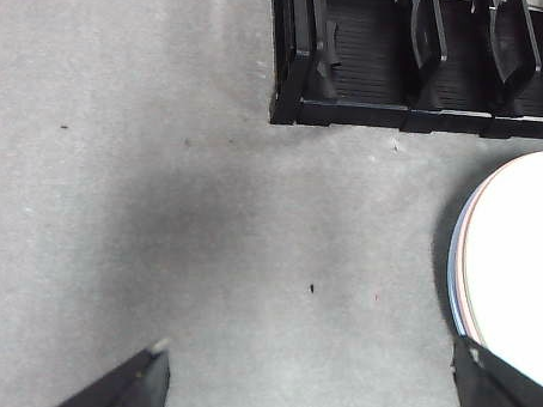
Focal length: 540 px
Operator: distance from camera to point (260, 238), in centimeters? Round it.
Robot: It's roughly 34 cm from the lens.
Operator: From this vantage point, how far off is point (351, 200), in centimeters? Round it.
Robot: Maybe 36 cm.
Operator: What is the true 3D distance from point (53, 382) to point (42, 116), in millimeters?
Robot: The distance is about 158 mm.
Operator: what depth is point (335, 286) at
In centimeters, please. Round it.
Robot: Point (335, 286) sits about 34 cm away.
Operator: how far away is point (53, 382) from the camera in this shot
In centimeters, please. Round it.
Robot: Around 29 cm.
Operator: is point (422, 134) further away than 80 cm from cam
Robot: Nope
